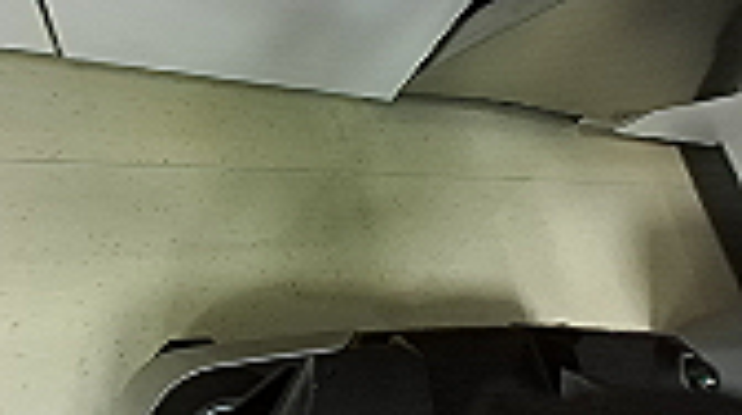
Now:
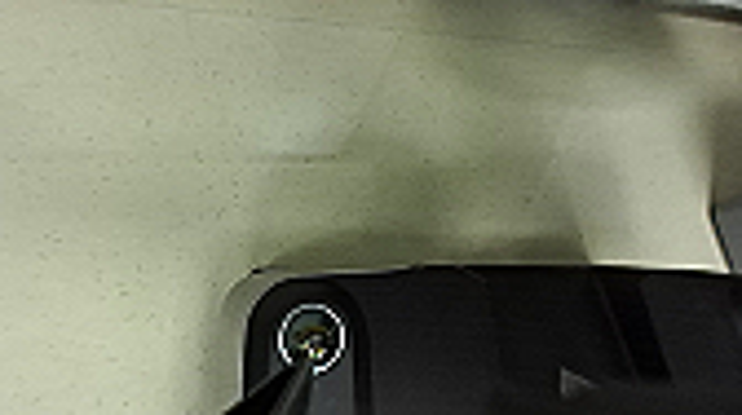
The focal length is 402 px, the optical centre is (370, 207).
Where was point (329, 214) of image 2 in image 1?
[259, 268]
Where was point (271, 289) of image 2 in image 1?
[177, 386]
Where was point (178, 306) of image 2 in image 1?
[73, 384]
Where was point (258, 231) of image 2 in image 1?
[177, 290]
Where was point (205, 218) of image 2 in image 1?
[113, 276]
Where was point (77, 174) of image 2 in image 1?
out of view
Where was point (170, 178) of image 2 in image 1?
[72, 230]
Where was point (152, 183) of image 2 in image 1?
[49, 236]
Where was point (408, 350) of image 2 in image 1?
out of view
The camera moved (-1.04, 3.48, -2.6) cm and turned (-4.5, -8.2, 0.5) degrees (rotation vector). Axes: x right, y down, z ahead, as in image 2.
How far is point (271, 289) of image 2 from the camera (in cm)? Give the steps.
Match in image 1: (177, 386)
Lens distortion: small
Corrected for the turn = (177, 386) rotated by (4.5, 8.2, -0.5) degrees = (250, 342)
Parallax in y = 342 - 289 = 53 px
Pixels from centre = 342 - 207 = 135 px
Depth = (focal length * move down - pixels from centre * move ahead) / parallax = (402 * 3.48 - 135 * (-2.6)) / 53 = (1398.96 - (-351)) / 53 = 1749.96 / 53 = 33.0 cm
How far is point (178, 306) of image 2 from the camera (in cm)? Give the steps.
Match in image 1: (73, 384)
Lens distortion: small
Corrected for the turn = (73, 384) rotated by (4.5, 8.2, -0.5) degrees = (162, 336)
Parallax in y = 336 - 306 = 30 px
Pixels from centre = 336 - 207 = 129 px
Depth = (focal length * move down - pixels from centre * move ahead) / parallax = (402 * 3.48 - 129 * (-2.6)) / 30 = (1398.96 - (-335.4)) / 30 = 1734.36 / 30 = 57.8 cm
